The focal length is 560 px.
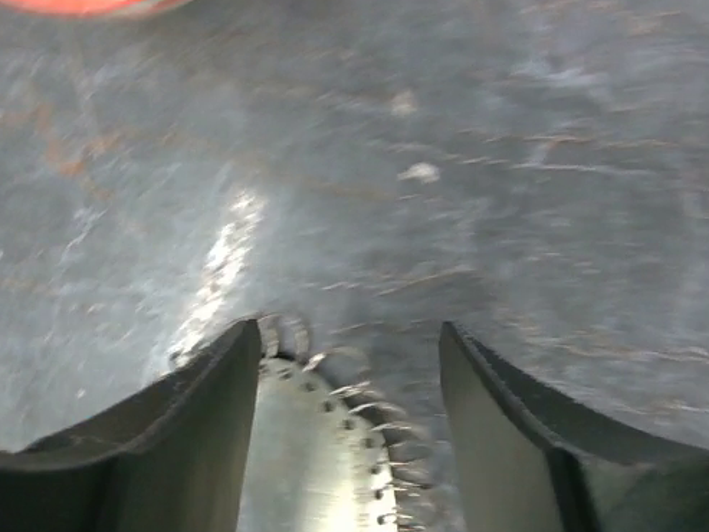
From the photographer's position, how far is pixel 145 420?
0.280 feet

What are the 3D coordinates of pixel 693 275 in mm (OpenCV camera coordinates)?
(117, 3, 191)

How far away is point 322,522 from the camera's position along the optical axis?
20.9 cm

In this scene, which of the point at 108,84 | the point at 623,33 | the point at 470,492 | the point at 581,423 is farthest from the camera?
the point at 108,84

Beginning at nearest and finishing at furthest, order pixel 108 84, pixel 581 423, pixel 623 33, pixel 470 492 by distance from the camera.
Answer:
pixel 581 423 < pixel 470 492 < pixel 623 33 < pixel 108 84

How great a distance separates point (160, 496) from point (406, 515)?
15.0 cm

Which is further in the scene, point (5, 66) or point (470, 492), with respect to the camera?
point (5, 66)

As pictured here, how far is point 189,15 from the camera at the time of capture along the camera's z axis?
20.5 centimetres

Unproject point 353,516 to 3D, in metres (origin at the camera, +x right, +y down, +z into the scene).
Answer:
(-0.001, 0.092, 0.208)

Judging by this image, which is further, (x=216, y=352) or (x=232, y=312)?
(x=232, y=312)

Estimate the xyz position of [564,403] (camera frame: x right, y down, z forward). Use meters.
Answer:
(0.034, 0.023, 0.092)

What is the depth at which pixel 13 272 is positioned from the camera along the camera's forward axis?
0.217 m

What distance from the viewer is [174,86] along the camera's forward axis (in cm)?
20.7

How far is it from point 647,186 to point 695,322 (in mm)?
50

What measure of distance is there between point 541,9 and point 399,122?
0.205 ft

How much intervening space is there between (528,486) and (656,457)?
0.77 inches

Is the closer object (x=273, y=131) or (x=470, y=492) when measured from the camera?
(x=470, y=492)

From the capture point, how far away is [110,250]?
21.3 cm

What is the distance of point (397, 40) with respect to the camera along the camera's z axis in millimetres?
198

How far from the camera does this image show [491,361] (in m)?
0.114

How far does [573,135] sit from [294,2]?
0.361ft

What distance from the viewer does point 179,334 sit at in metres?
0.212

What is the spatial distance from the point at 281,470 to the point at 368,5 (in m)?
0.173
